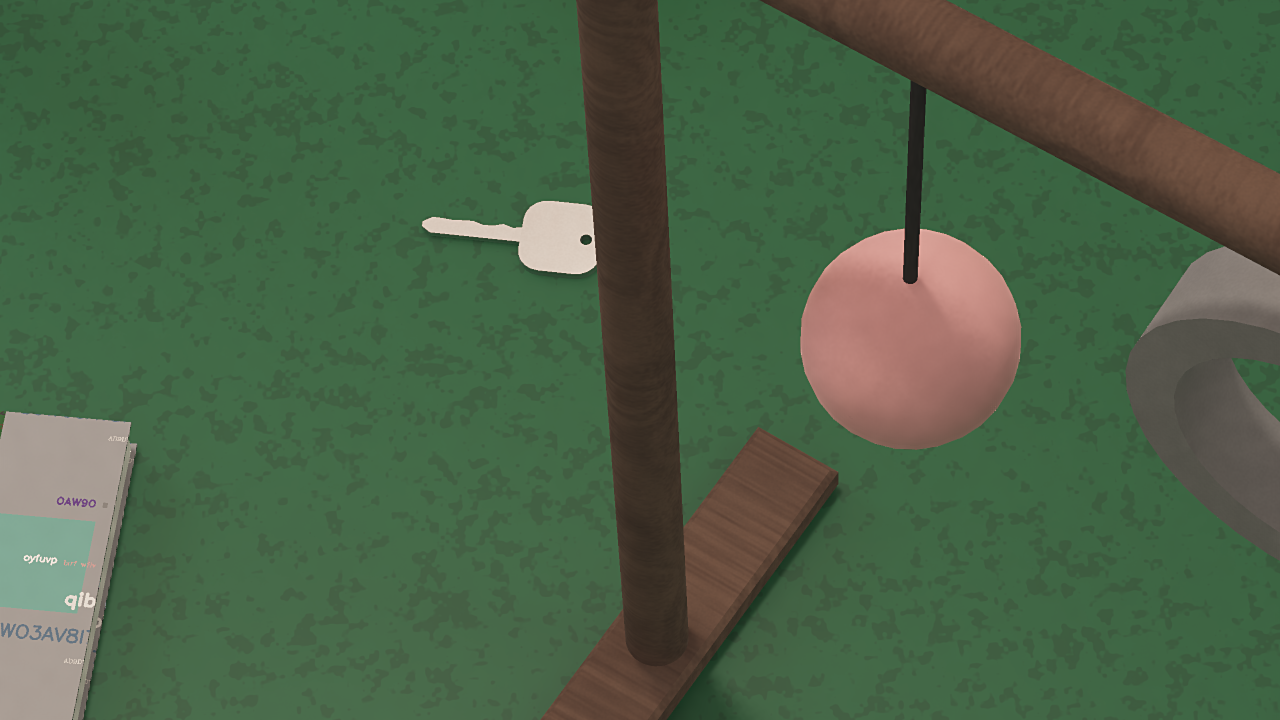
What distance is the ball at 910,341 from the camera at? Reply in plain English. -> Approximately 1.05 metres.
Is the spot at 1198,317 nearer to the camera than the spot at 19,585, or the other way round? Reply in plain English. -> It's the spot at 1198,317.
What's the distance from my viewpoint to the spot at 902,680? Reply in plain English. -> It's 1.33 metres away.
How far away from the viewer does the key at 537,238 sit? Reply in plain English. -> Estimated at 1.42 metres.
